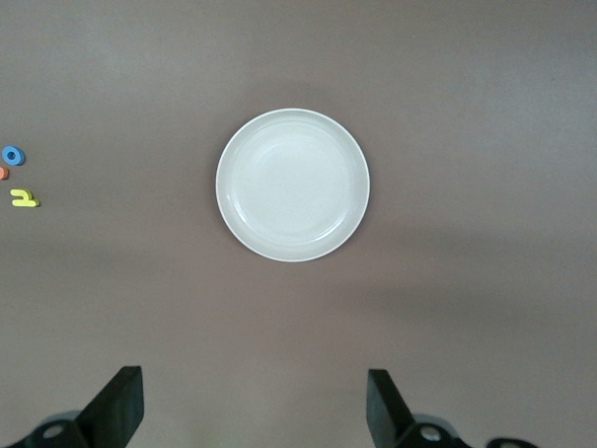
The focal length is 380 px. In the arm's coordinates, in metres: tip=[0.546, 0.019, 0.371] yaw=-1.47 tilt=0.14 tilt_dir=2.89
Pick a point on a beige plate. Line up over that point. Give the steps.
Beige plate: at (291, 184)
Spot straight below the gripper: (285, 216)
Error right in the picture ≈ 0.008 m
Error up in the picture ≈ 0.044 m
Picture right, in the arm's axes = (cos(yaw), sin(yaw)) = (cos(-1.47), sin(-1.47)) = (0.101, -0.995)
Picture up, in the arm's axes = (-sin(yaw), cos(yaw)) = (0.995, 0.101)
Move = error right × picture right + error up × picture up = 0.008 × (0.101, -0.995) + 0.044 × (0.995, 0.101) = (0.045, -0.004) m
New position = tip + move = (0.546, 0.019) + (0.045, -0.004) = (0.591, 0.015) m
Length of the move = √(0.045² + (-0.004)²) = 0.045 m
Lined up before moving (within 0.02 m)? 0.045 ≥ 0.02, so no
